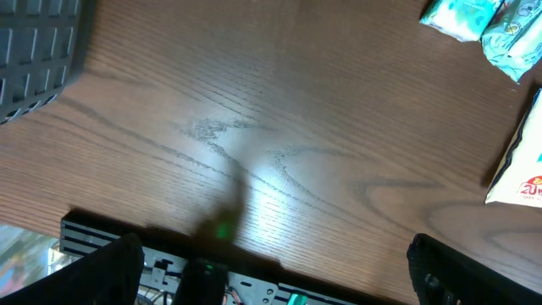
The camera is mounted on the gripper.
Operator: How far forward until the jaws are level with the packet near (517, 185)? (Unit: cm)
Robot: around 21.2 cm
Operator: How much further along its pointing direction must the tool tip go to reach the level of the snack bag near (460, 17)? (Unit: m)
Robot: around 0.201 m
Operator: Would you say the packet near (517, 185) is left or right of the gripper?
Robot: right
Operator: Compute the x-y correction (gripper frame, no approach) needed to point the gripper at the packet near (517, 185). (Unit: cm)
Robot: right 29.8 cm and down 10.9 cm
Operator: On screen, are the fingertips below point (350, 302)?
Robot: no
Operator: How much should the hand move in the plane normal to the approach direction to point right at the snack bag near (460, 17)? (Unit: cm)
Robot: right 16.7 cm and up 7.4 cm
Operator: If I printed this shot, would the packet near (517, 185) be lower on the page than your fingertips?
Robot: no
